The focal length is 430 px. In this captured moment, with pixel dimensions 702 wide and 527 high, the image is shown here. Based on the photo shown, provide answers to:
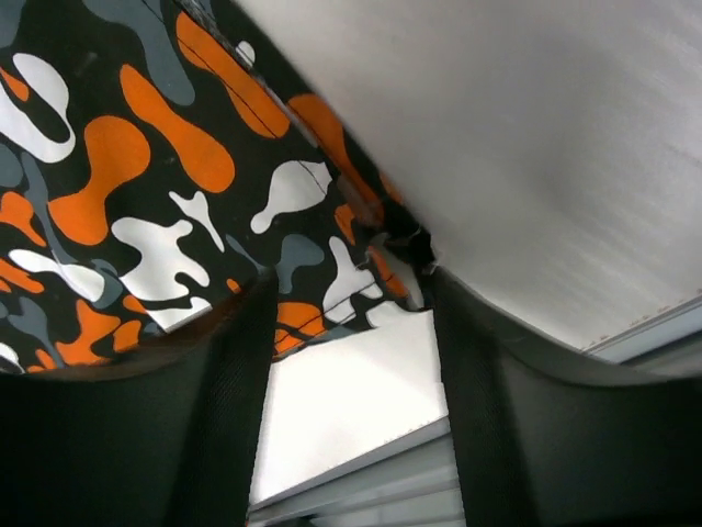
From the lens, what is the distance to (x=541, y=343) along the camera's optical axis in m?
0.086

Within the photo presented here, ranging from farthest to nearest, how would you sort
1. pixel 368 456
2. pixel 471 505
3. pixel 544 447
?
pixel 368 456, pixel 471 505, pixel 544 447

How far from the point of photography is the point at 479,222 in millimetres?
154

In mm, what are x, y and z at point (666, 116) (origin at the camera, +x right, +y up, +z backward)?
(86, 38, -115)

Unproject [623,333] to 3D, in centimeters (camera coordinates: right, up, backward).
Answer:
(10.1, -2.6, -15.5)

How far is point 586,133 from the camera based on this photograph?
0.125 m

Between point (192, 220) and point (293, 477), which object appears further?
point (293, 477)

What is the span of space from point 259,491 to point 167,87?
345 millimetres

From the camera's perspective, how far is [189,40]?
0.147 metres

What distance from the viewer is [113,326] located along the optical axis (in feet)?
0.842

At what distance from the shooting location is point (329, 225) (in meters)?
0.170

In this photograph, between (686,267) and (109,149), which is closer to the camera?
(686,267)

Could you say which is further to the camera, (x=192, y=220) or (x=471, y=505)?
(x=192, y=220)

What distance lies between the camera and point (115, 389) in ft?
0.207

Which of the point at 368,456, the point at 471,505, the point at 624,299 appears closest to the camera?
the point at 471,505

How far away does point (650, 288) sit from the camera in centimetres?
14.2

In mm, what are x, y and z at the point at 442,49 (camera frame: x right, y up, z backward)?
(29, 62, -129)

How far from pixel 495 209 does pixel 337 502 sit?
275 mm

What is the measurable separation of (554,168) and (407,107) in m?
0.050

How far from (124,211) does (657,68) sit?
0.677 feet

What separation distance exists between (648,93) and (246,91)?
12.2 cm

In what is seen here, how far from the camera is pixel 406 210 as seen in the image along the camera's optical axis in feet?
0.530

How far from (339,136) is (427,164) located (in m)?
0.032
